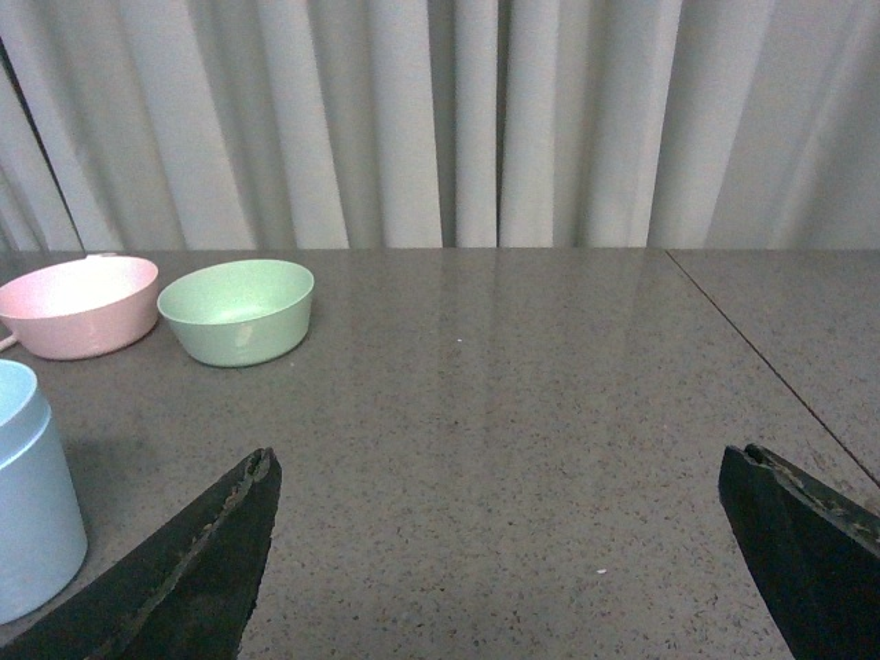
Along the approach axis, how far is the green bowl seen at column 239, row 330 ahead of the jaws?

Roughly 25.7 cm ahead of the tips.

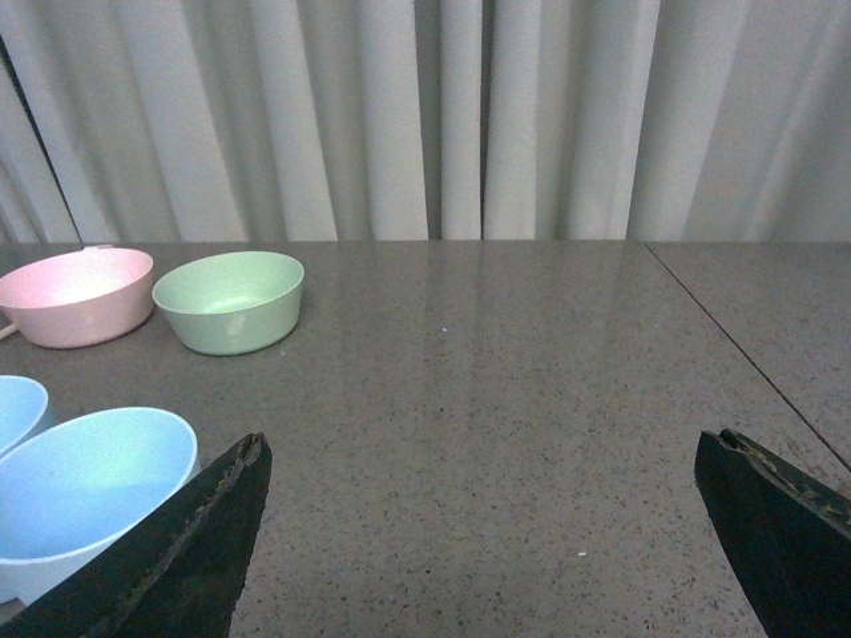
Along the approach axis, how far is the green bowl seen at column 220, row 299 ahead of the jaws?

Roughly 34.8 cm ahead of the tips.

